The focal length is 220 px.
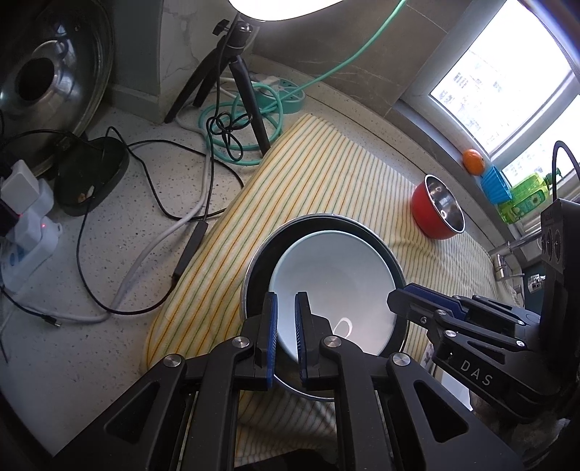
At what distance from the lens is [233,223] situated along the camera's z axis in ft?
0.740

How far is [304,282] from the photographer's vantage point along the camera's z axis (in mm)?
166

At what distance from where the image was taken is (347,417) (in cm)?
4.4

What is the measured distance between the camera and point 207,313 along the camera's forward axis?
0.607ft

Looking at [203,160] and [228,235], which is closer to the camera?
[228,235]

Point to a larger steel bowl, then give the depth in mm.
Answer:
[254, 275], 143 mm

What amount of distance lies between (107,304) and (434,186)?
0.505m

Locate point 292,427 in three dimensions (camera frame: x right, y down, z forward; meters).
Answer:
(0.006, 0.186, 0.164)

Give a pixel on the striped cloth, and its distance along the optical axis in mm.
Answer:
(326,174), 296 mm

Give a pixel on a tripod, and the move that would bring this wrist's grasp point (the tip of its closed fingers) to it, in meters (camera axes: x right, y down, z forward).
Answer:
(244, 86), offset (-0.049, -0.220, 0.087)

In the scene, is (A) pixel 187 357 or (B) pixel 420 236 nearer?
(A) pixel 187 357

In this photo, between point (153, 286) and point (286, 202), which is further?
point (286, 202)

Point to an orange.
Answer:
(473, 161)

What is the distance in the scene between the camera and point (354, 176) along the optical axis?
1.033 ft

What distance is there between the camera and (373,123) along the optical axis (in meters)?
0.438

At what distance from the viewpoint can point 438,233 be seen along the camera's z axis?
286mm

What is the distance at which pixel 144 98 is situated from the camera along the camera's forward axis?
24.8 cm

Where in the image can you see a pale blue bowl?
(334, 286)

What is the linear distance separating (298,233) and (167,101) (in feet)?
1.023

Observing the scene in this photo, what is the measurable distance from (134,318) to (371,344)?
22.8cm

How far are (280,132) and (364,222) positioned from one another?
19.8cm

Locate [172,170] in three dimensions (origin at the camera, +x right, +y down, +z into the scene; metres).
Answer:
(-0.154, -0.095, 0.263)
